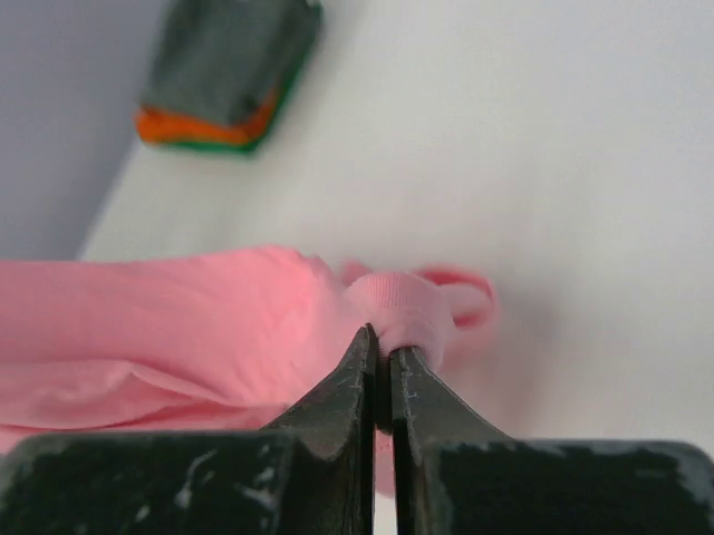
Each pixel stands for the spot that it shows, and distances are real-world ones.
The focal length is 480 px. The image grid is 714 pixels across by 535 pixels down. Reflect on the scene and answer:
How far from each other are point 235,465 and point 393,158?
0.496 meters

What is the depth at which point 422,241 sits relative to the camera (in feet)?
1.504

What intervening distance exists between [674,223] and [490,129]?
190 millimetres

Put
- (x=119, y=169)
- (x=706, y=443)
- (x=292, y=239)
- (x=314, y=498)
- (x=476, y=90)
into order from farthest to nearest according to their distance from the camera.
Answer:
(x=119, y=169), (x=292, y=239), (x=476, y=90), (x=706, y=443), (x=314, y=498)

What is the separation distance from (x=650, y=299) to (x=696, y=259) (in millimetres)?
44

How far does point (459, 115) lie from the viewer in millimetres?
489

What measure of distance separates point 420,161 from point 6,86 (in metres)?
0.562

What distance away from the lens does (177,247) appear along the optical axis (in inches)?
25.03

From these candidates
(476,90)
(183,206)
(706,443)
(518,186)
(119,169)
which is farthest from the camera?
(119,169)

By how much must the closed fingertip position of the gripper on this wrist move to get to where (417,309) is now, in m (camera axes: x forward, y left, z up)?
(0.000, -0.010, 0.009)

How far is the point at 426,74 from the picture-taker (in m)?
0.529

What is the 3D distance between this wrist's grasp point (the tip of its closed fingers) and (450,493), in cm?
11.6

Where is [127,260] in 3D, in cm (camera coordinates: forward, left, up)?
(67.9, 30.8, 1.0)

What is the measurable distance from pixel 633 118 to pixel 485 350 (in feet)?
0.780

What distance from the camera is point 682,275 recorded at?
0.337 m

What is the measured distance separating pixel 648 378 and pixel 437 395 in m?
0.309

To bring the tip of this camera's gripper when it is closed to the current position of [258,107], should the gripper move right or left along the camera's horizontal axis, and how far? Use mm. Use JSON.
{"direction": "left", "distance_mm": 121}

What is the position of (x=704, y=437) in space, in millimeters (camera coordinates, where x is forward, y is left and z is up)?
(298, -231, -114)

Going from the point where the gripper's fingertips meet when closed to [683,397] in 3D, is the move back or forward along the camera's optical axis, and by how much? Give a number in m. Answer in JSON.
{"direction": "forward", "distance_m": 0.163}

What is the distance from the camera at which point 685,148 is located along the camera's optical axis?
0.366 m

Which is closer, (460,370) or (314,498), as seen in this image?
(314,498)

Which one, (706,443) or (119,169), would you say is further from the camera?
(119,169)

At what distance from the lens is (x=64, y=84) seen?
2.346 feet

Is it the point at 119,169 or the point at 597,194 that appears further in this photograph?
the point at 119,169

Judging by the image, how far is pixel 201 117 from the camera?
1.907 feet

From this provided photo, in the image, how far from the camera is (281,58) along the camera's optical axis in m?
0.562

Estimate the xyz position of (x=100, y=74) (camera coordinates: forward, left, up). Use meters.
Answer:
(0.746, 0.378, 0.287)
